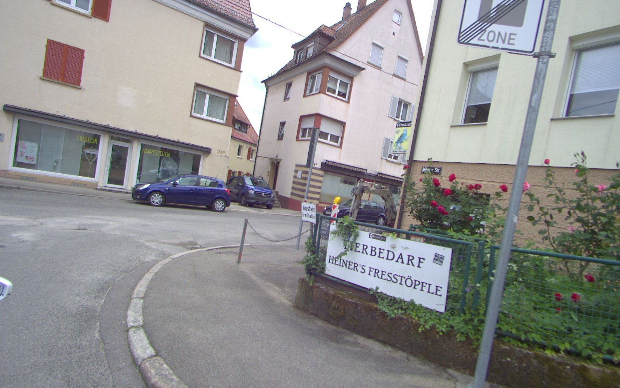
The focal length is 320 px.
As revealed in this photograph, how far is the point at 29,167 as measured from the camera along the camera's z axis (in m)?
13.6

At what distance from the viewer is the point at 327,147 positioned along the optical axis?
812 inches

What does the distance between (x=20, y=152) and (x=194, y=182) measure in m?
7.04

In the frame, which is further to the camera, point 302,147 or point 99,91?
point 302,147

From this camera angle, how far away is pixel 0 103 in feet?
41.2

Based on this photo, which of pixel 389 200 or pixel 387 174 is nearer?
pixel 389 200

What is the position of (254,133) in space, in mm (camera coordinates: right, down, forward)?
(-6855, -8023, 38597)

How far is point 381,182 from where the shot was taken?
23405mm

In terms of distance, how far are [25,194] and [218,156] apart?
8.13 m

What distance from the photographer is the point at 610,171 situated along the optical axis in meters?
5.18

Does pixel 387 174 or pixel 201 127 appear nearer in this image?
pixel 201 127

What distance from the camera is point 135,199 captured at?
12.6 meters

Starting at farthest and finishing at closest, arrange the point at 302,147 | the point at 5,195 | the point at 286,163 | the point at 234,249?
the point at 286,163
the point at 302,147
the point at 5,195
the point at 234,249

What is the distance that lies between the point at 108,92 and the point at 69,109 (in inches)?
65.2

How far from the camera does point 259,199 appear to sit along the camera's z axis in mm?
18588

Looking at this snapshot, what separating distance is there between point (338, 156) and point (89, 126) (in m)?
13.6

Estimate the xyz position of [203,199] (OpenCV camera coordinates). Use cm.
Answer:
(-457, -15, 1352)

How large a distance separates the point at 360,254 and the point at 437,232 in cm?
246

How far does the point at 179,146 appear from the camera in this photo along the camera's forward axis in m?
15.9

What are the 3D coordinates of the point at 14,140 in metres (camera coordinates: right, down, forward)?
(-12.15, -2.44, 13.05)

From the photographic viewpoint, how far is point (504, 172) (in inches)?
259

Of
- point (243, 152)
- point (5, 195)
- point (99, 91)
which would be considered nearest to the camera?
point (5, 195)

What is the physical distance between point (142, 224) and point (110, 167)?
7858 mm
